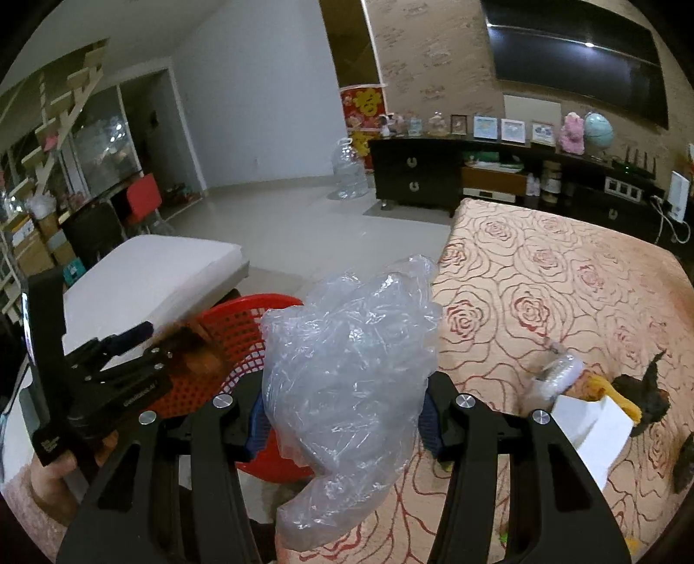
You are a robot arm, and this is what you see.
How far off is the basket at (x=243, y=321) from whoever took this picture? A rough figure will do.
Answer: 33 centimeters
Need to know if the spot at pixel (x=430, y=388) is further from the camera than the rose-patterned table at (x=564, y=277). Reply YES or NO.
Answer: NO
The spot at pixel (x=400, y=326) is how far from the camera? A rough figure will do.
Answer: 9 centimeters
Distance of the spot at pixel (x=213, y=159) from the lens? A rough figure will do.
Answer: 274 centimeters
